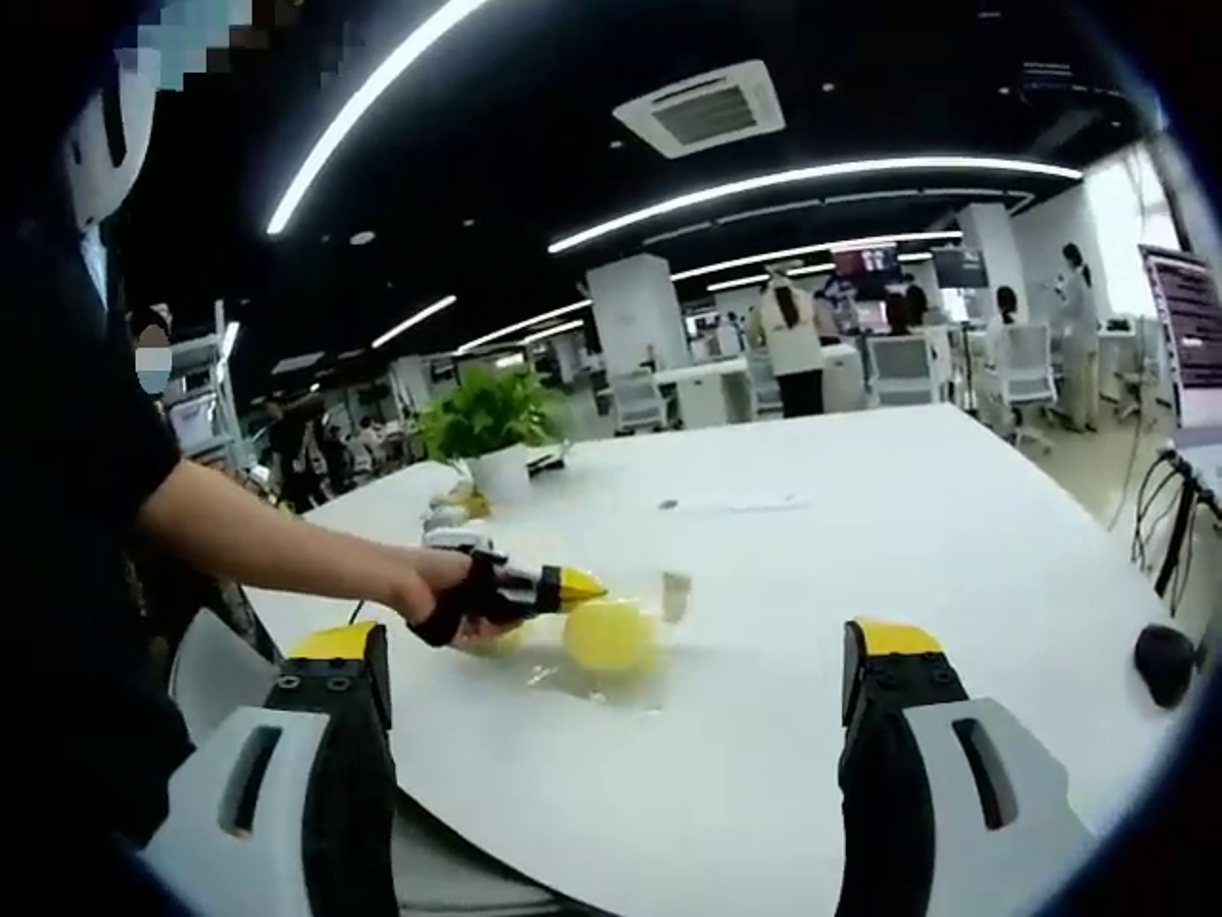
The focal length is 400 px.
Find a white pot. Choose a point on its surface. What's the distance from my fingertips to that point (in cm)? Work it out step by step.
Where the fingertips would meet: at (647, 616), depth: about 12.8 cm
White pot: at (499, 472), depth: about 90.6 cm
Ahead = object depth - fingertip depth = 90.6 - 12.8 = 77.8 cm
Right of the fingertips: about -27.6 cm
Down from the fingertips: about -0.7 cm
Total distance = sqrt(ahead^2 + right^2 + down^2) = sqrt(77.8^2 + (-27.6)^2 + (-0.7)^2) = 82.6 cm
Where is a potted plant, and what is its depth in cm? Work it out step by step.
Pixel: (499, 415)
Edges: (468, 461), (532, 373)
Size in pixels = sqrt((532 - 468)^2 + (461 - 373)^2) = 109 px
Physical size: about 26.0 cm
Distance from the camera = focal length * physical size / size in pixels = 400 * 26.0 / 109 = 95.4 cm
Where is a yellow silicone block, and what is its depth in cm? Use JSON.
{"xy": [608, 635], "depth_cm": 33.2}
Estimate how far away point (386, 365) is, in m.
5.08
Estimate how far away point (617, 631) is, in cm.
33.2
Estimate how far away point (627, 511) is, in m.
0.73
